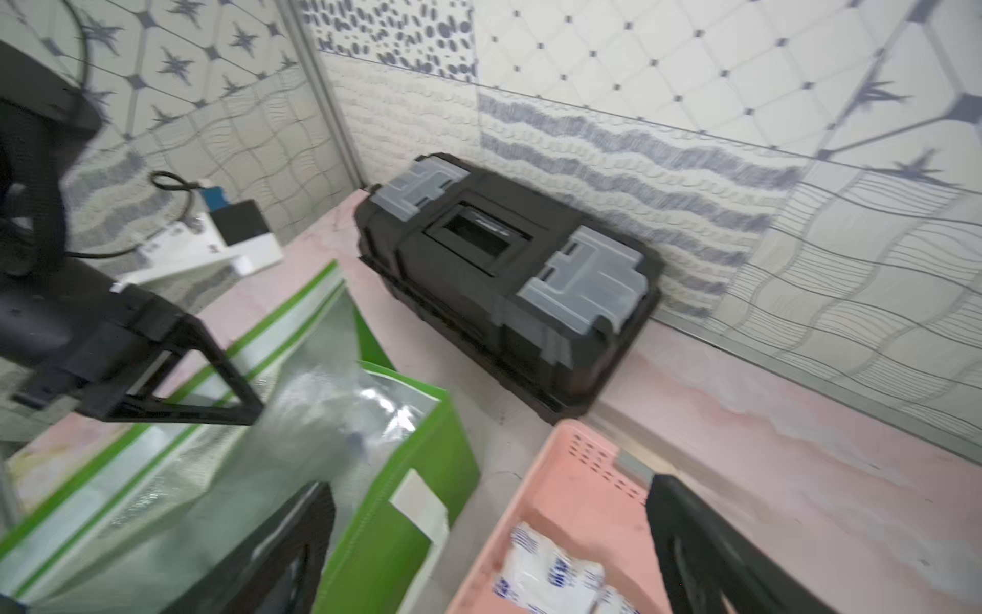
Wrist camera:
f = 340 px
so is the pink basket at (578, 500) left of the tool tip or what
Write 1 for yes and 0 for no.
0

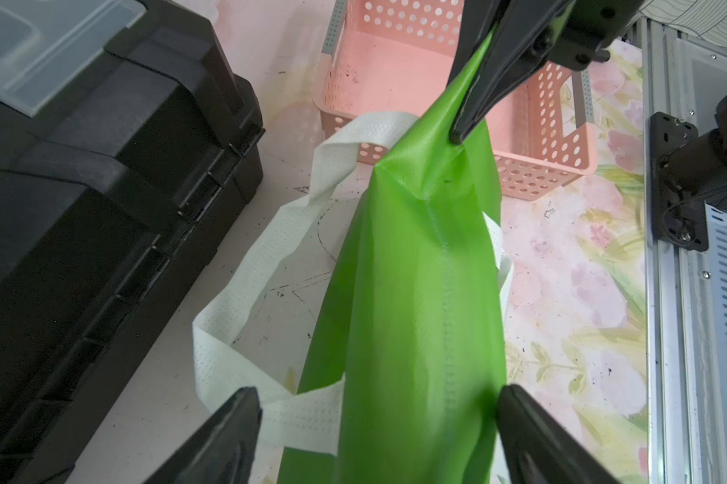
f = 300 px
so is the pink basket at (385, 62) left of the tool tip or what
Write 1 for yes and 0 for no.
0

